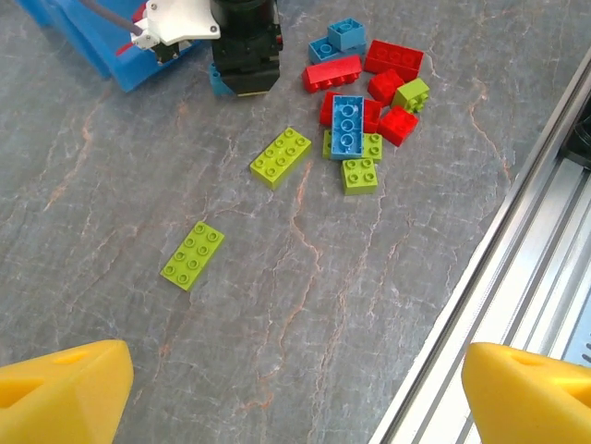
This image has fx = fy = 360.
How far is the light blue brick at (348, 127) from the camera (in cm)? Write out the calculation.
Real size: about 3.1 cm
Opposite edges: (333, 127), (362, 128)
Size in pixels = sqrt((362 - 333)^2 + (128 - 127)^2) = 29 px
Depth = focal length * real size / size in pixels = 360 * 3.1 / 29 = 38.5 cm
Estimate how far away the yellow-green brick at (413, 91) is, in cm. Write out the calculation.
Real size: about 3.8 cm
Opposite edges: (407, 110), (418, 78)
Size in pixels = sqrt((418 - 407)^2 + (110 - 78)^2) = 34 px
Depth = focal length * real size / size in pixels = 360 * 3.8 / 34 = 40.2 cm
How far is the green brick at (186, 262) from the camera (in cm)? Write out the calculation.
Real size: about 6.4 cm
Opposite edges: (173, 283), (211, 227)
Size in pixels = sqrt((211 - 173)^2 + (283 - 227)^2) = 68 px
Depth = focal length * real size / size in pixels = 360 * 6.4 / 68 = 33.9 cm
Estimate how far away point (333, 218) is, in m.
0.373
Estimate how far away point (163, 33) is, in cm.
32.4
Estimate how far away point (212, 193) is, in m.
0.385
